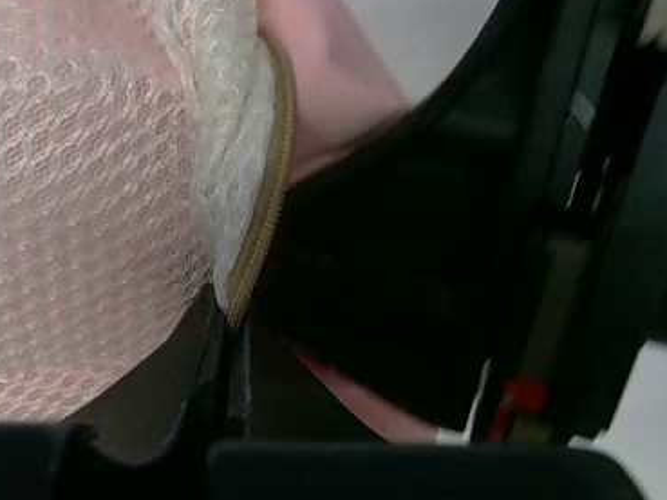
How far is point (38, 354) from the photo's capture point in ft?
0.630

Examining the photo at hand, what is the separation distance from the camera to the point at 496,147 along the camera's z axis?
0.135 metres

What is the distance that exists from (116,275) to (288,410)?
0.121 meters

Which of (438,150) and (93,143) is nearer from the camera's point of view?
(438,150)

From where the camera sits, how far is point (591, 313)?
0.124 metres

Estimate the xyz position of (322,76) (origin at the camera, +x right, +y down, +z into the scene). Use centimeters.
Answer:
(-0.3, -3.9, 15.9)

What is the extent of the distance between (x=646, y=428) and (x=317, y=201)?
0.915ft

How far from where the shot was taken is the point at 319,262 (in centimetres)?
16.2

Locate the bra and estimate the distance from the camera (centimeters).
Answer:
(324, 74), 15.9 centimeters

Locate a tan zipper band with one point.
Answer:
(270, 166)

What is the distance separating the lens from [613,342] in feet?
0.409

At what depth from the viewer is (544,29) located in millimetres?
124

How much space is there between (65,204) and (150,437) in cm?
13.1

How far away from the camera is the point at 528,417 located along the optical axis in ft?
0.451

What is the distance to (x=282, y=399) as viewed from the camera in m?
0.087

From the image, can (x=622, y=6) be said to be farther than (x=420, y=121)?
No

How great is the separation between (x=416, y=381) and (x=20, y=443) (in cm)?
12.8

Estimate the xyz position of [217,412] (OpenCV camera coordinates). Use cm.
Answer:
(-1.4, 2.0, 8.6)

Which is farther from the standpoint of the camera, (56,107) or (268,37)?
(56,107)
